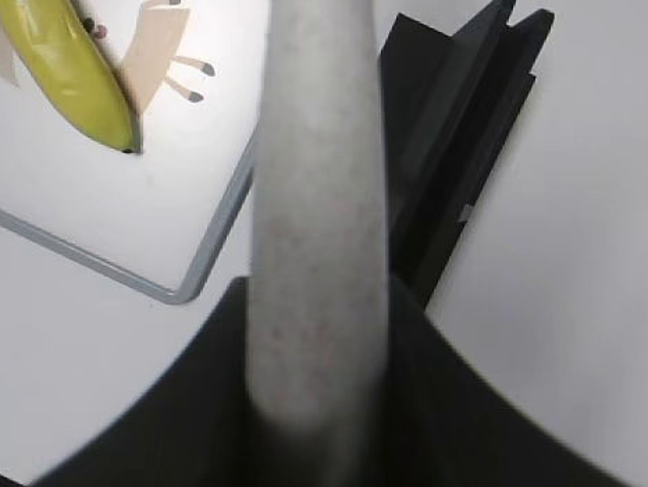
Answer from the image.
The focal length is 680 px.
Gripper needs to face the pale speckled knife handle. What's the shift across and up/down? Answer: Move the gripper 0 millimetres to the right and 47 millimetres up.
